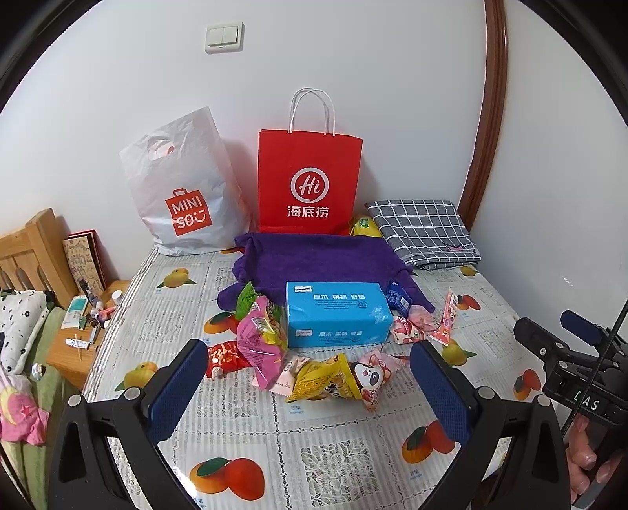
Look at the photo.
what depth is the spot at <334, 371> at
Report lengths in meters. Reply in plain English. The depth is 0.252 metres.
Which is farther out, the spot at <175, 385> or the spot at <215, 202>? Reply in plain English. The spot at <215, 202> is deeper.
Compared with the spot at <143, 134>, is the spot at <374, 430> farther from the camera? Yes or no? No
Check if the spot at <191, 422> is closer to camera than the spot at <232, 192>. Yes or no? Yes
